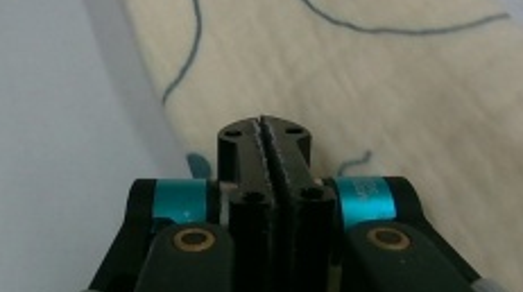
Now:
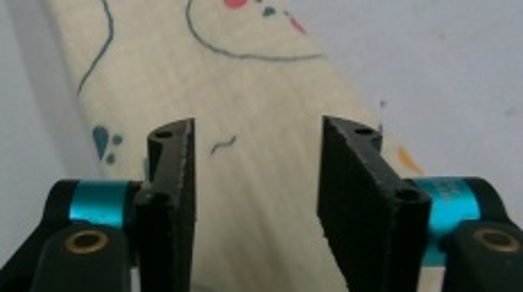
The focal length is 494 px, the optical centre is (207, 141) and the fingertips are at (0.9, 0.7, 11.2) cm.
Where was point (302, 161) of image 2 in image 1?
[488, 183]
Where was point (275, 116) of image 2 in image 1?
[432, 121]
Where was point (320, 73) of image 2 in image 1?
[499, 47]
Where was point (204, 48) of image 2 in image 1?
[319, 19]
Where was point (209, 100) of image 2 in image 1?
[327, 99]
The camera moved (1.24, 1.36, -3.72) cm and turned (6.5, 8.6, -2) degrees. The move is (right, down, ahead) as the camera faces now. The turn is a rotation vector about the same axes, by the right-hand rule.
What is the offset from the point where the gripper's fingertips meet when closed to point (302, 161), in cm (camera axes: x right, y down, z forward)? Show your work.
Match in image 1: (488, 183)
Lens distortion: small
With the camera's turn undone = (488, 183) rotated by (-6.5, -8.6, 2) degrees = (398, 243)
Shift in x = 398 − 302 = 96 px
Pixels from centre = 398 − 207 = 191 px
Depth = (focal length × move right − pixels from centre × move ahead) / shift = (494 × 1.24 − 191 × (-3.72)) / 96 = (612.56 − (-710.52)) / 96 = 1323.08 / 96 = 13.8 cm
Right of the camera = (x − centre x) × depth / focal length = (302 − 207) × 13.8 / 494 = 2.7 cm
Down from the camera = (y − centre y) × depth / focal length = (161 − 141) × 13.8 / 494 = 0.6 cm
Offset = (right, down, depth) − fingertips = (2.7, 0.6, 13.8) − (0.9, 0.7, 11.2) = (1.8, -0.1, 2.6) cm
Between the fingers? no
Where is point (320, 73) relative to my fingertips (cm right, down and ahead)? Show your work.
Match in image 1: (499, 47)
Lens distortion: small
With the camera's turn undone = (499, 47) rotated by (-6.5, -8.6, 2) degrees = (405, 117)
Shift in x = 405 − 320 = 85 px
Pixels from centre = 405 − 207 = 198 px
Depth = (focal length × move right − pixels from centre × move ahead) / shift = (494 × 1.24 − 198 × (-3.72)) / 85 = (612.56 − (-736.56)) / 85 = 1349.12 / 85 = 15.9 cm
Right of the camera = (x − centre x) × depth / focal length = (320 − 207) × 15.9 / 494 = 3.6 cm
Down from the camera = (y − centre y) × depth / focal length = (73 − 141) × 15.9 / 494 = -2.2 cm
Offset = (right, down, depth) − fingertips = (3.6, -2.2, 15.9) − (0.9, 0.7, 11.2) = (2.7, -2.9, 4.7) cm
Between the fingers? no
